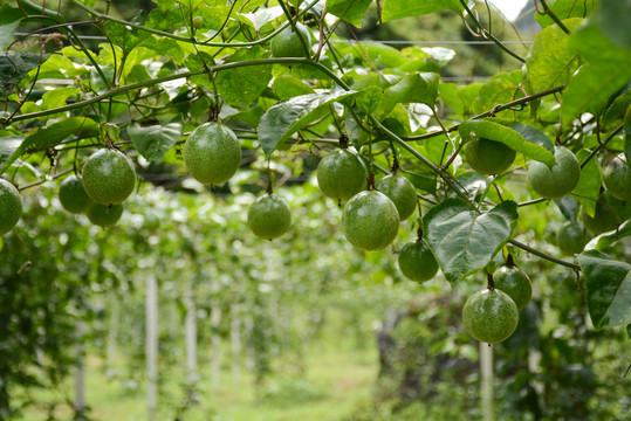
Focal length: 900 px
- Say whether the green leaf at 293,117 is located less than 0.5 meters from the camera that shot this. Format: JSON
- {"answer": false}
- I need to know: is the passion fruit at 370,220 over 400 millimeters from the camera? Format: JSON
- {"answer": true}
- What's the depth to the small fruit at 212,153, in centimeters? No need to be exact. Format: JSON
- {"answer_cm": 92}
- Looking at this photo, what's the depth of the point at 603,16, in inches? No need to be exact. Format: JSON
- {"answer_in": 22}
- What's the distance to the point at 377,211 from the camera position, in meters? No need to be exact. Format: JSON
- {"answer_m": 0.91}
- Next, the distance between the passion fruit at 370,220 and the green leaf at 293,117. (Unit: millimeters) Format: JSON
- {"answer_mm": 131}
